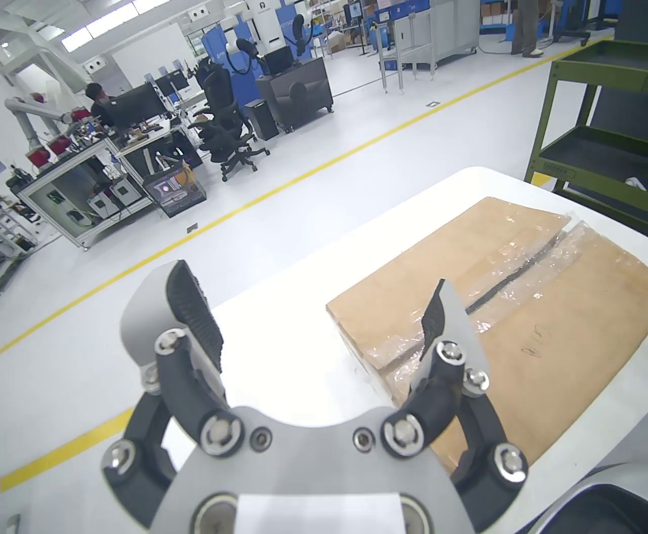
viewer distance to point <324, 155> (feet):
8.4
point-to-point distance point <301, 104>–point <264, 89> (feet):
1.9
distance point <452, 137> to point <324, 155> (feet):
4.0
